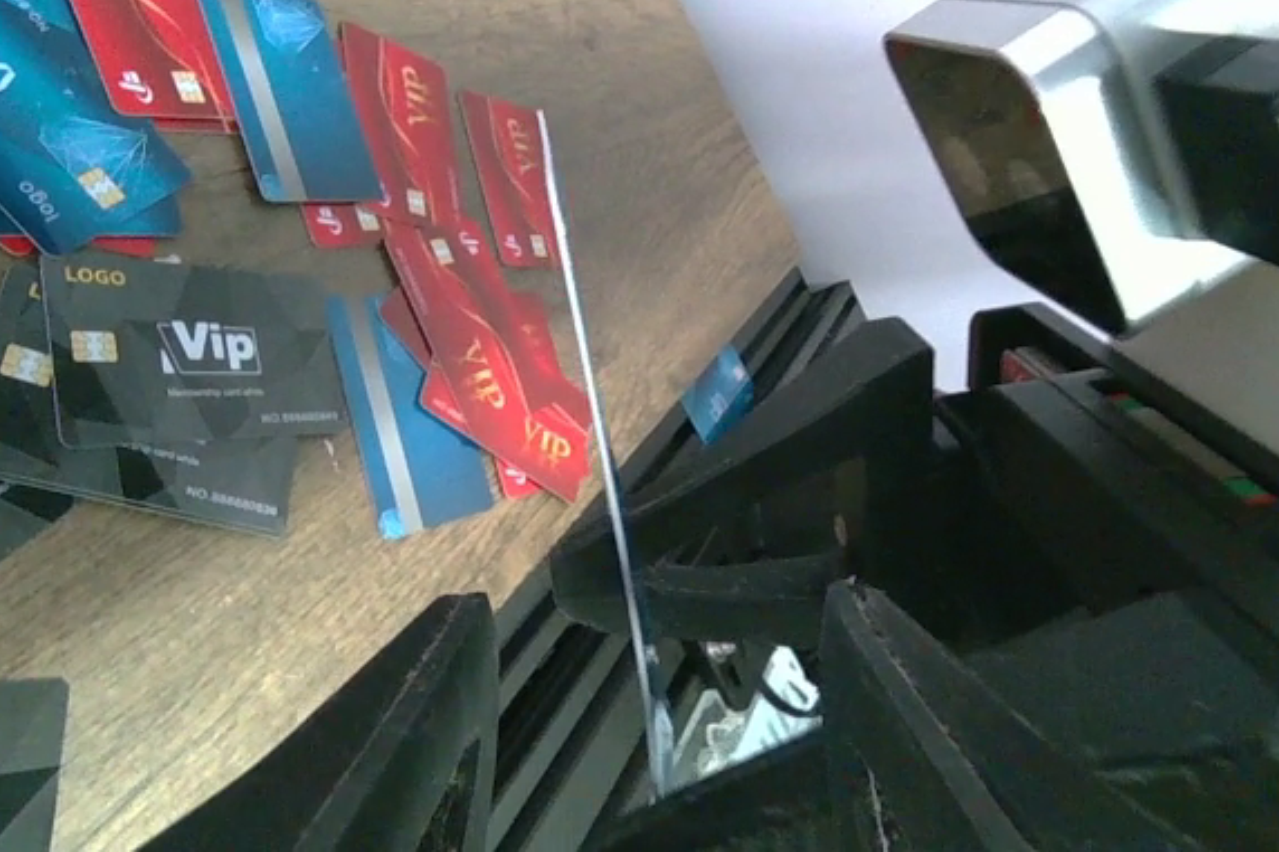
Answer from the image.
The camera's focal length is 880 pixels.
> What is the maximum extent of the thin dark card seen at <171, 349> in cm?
Approx. 8.2 cm.
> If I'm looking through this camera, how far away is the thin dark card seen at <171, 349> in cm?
Approx. 24.9 cm.
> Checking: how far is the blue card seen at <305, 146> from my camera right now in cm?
Approx. 31.1 cm.
